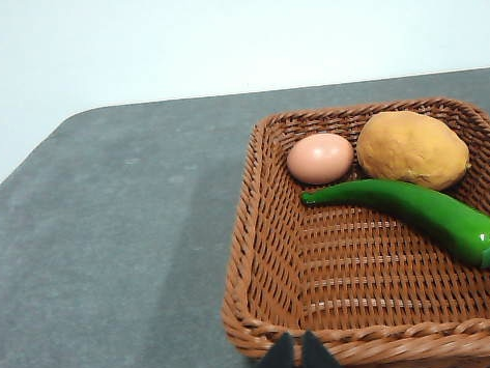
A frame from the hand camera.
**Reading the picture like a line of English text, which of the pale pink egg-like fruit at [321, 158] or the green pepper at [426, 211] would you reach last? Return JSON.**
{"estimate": "the green pepper"}

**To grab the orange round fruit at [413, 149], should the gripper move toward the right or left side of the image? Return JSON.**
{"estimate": "right"}

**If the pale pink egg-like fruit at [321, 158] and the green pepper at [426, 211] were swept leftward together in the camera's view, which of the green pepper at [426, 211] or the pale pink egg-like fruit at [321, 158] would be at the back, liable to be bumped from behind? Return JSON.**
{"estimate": "the green pepper"}

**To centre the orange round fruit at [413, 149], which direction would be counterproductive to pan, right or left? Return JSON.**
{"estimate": "left"}

